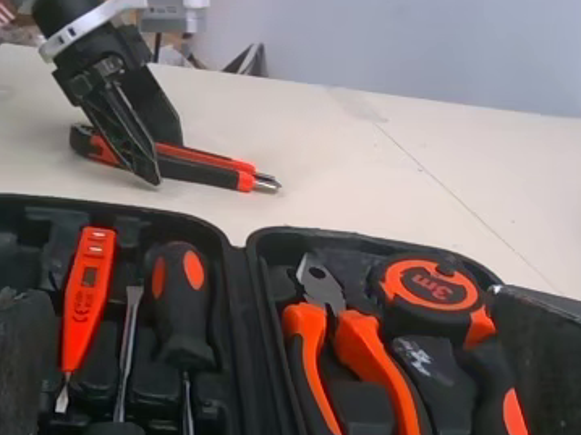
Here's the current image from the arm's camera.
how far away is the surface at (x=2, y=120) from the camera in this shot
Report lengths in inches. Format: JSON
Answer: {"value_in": 18}
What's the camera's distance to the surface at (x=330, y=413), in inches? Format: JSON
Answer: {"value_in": 9}
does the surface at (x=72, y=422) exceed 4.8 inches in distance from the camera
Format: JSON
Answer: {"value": true}
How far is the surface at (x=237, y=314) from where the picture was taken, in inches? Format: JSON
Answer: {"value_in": 11}
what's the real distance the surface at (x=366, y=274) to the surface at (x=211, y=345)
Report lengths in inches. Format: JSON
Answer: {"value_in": 4}
